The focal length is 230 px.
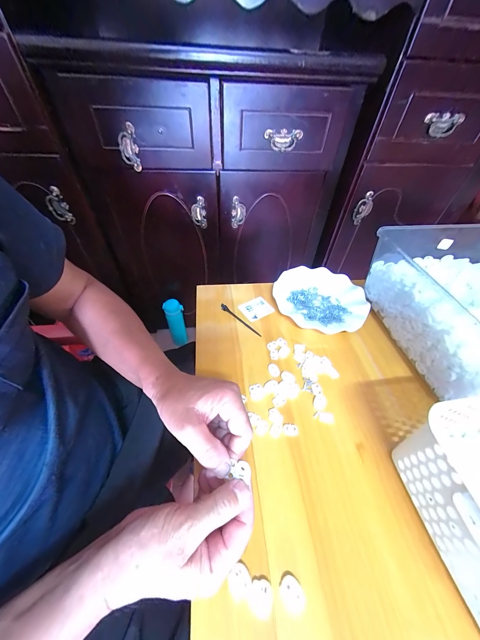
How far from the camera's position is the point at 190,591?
18.0cm

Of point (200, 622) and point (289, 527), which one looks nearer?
point (200, 622)

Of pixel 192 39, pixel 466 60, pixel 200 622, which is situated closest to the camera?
pixel 200 622

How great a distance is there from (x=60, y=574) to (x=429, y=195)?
3.368 ft

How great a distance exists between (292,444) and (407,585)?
0.16 metres

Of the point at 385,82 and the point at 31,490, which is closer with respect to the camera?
the point at 31,490

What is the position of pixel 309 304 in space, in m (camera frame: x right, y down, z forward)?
(0.142, -0.032, 0.477)

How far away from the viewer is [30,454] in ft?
0.74

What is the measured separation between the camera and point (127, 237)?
0.68m

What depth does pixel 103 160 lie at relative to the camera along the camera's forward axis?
0.55 meters

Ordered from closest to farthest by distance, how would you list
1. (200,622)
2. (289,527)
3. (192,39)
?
1. (200,622)
2. (289,527)
3. (192,39)

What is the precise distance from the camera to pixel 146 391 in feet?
0.85

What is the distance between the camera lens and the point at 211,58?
0.44m

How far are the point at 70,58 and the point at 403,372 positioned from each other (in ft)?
2.64

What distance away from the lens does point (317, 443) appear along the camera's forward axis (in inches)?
12.18

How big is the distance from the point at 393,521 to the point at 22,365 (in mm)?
420

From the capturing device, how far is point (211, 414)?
0.24 meters

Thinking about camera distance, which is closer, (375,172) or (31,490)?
(31,490)

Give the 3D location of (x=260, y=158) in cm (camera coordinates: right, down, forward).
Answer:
(5.0, -39.8, 57.8)

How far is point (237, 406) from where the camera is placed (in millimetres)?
241

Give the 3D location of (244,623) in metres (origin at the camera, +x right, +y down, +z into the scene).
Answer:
(0.004, 0.270, 0.208)

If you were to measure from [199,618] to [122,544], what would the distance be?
0.359 feet

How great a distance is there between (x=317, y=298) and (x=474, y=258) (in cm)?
32.5
